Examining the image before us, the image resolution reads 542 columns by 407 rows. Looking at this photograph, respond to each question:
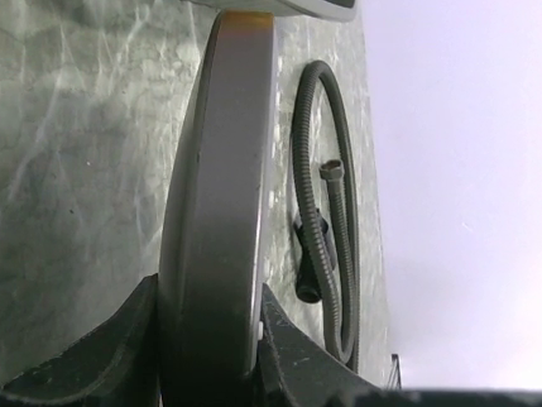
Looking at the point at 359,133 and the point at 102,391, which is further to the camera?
the point at 359,133

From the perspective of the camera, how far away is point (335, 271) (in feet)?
1.75

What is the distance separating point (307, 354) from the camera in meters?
0.09

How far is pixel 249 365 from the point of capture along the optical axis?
91mm

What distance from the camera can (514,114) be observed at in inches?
32.56

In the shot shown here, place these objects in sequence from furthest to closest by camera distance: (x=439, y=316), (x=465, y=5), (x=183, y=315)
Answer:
(x=439, y=316), (x=465, y=5), (x=183, y=315)

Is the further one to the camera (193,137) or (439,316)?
(439,316)

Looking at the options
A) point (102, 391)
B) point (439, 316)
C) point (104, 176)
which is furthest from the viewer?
point (439, 316)

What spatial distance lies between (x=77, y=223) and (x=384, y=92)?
79.1cm

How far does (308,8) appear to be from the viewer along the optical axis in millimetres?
258

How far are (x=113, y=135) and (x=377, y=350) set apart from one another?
2.168 ft

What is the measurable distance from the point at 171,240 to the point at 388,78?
85.0 cm

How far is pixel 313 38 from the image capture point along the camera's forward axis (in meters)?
0.53

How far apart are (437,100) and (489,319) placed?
1.272 ft

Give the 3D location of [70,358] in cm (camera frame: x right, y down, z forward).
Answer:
(-3.5, 2.7, 8.2)

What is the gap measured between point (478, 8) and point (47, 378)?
908 mm

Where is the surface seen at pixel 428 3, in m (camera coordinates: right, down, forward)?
(0.259, -0.330, 0.857)

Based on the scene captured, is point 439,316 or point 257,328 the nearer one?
point 257,328

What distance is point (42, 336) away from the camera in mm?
152

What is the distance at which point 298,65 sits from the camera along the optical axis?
0.46m

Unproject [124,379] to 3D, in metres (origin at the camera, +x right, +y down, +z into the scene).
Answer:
(-0.023, 0.028, 0.075)

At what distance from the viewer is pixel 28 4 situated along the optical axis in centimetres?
16.0

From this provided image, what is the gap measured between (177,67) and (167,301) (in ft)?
0.60
